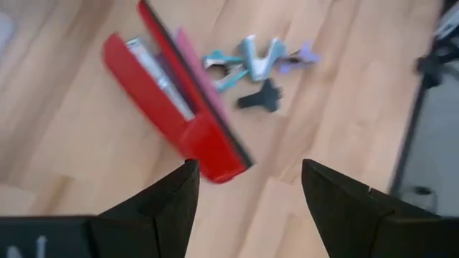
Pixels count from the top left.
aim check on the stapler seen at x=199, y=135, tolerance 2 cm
No.

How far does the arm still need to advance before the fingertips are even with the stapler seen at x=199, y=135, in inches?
3.4 in.

